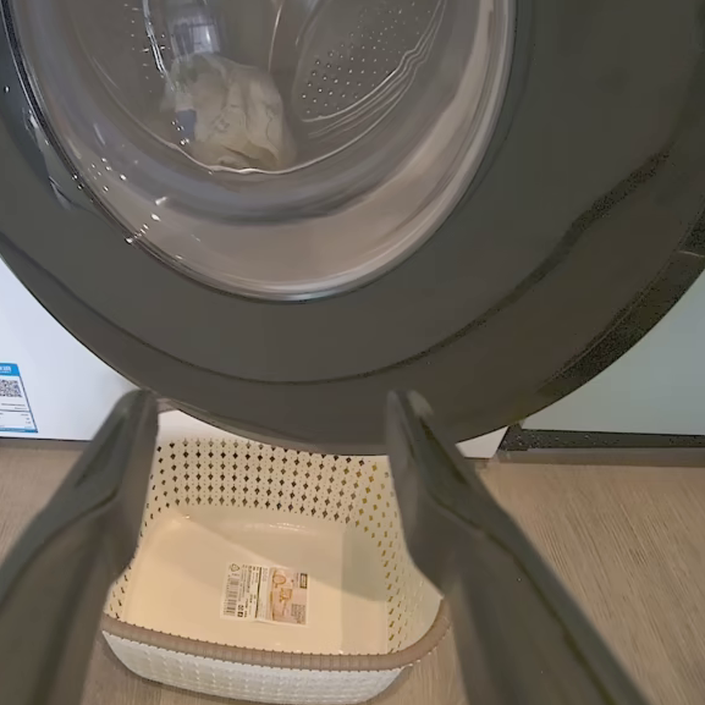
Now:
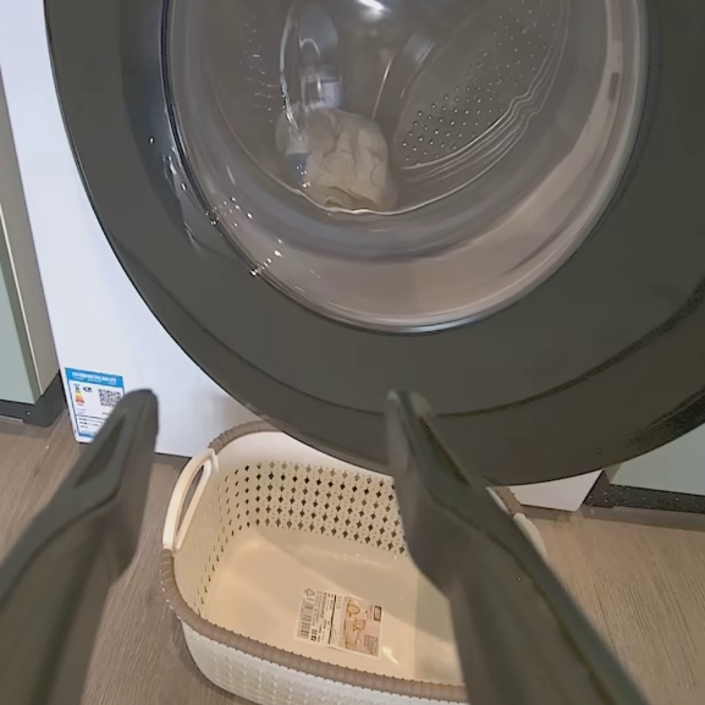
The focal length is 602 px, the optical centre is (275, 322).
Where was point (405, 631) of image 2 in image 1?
[331, 595]
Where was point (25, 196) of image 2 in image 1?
out of view
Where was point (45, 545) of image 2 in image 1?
on the gripper
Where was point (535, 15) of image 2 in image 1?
out of view
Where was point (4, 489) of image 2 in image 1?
out of view
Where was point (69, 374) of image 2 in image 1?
out of view
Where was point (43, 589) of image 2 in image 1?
on the gripper
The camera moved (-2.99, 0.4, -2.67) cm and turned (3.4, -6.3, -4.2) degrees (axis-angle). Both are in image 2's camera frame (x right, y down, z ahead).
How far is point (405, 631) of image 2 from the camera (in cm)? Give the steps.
Match in image 1: (331, 595)
Lens distortion: small
Corrected for the turn = (331, 595) rotated by (-3.4, 6.3, 4.2) degrees = (379, 650)
Parallax in x = 379 - 405 = -26 px
Pixels from centre = 379 - 275 = 104 px
Depth = (focal length * move right - pixels from centre * move ahead) / parallax = (602 * (-2.99) - 104 * (-2.67)) / (-26) = (-1799.98 - (-277.68)) / (-26) = -1522.3 / (-26) = 58.5 cm
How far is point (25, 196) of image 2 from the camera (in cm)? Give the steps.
Match in image 1: out of view, so can't triangulate
Estimated depth: about 54.4 cm
